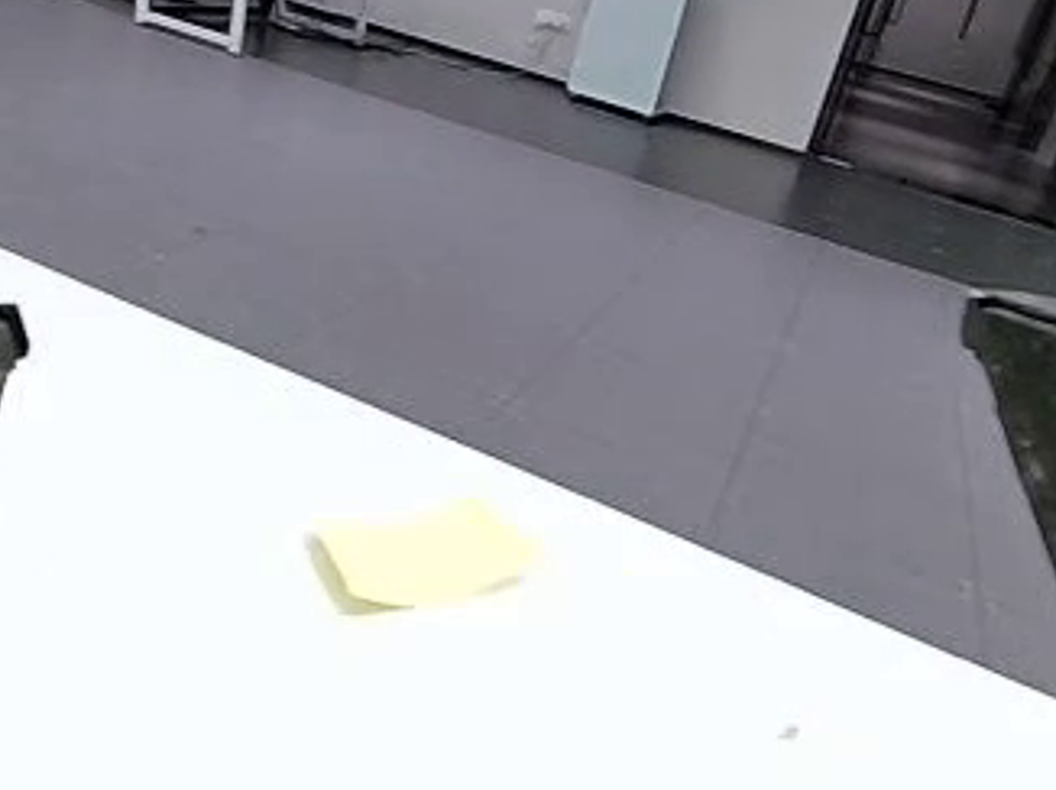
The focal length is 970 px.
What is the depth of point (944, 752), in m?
0.383
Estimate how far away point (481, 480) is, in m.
0.488
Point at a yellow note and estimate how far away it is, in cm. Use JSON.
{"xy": [425, 552], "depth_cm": 41.7}
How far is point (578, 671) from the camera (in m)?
0.376
